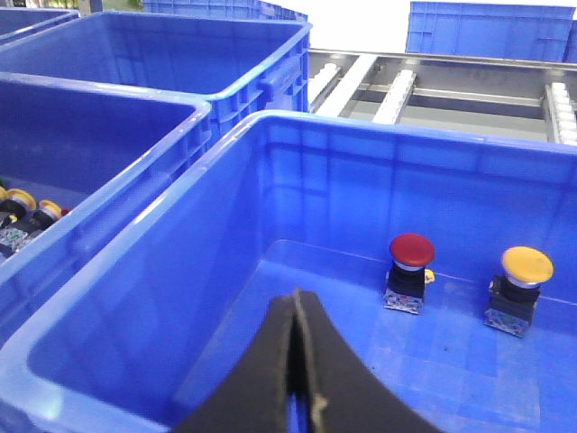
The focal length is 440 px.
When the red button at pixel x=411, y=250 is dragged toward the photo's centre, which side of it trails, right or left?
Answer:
right
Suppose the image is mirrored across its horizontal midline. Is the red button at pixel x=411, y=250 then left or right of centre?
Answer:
right
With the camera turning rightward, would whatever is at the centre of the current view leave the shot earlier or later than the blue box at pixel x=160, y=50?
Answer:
later
